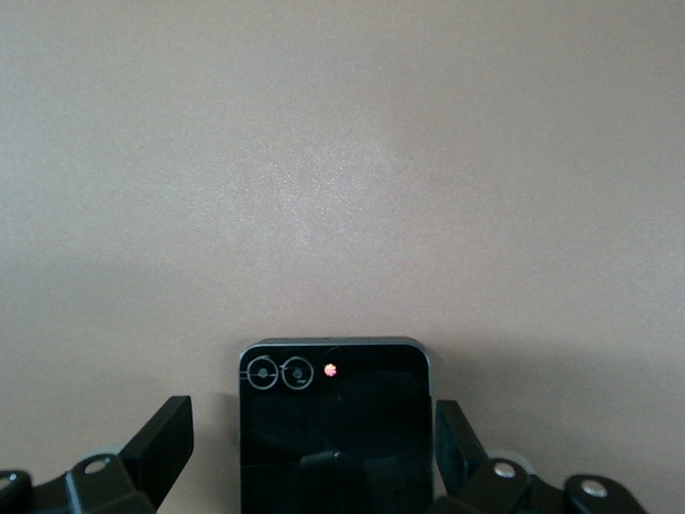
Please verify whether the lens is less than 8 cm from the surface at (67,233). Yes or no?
no
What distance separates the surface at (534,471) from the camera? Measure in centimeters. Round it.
16 cm
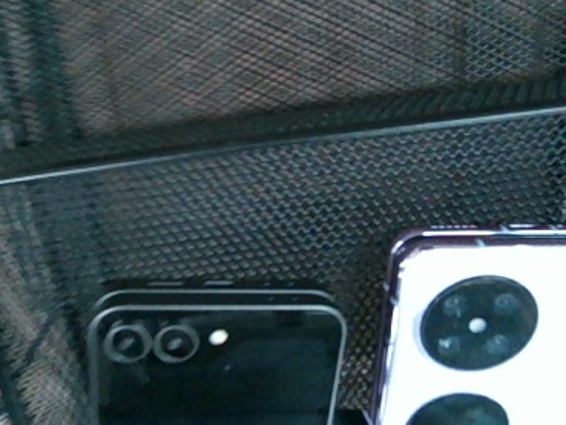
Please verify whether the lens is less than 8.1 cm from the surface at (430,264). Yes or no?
no
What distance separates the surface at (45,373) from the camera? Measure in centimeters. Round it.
21 cm
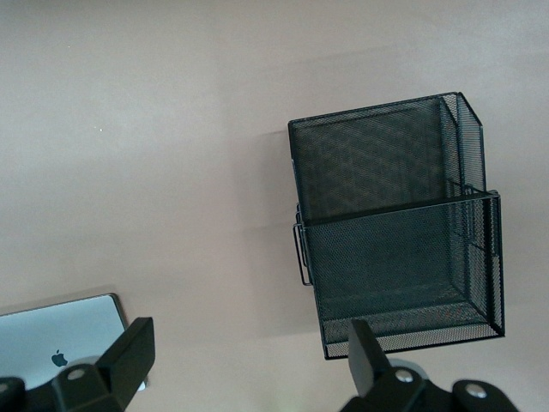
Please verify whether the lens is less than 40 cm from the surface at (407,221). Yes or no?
no
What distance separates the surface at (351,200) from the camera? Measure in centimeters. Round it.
57 cm
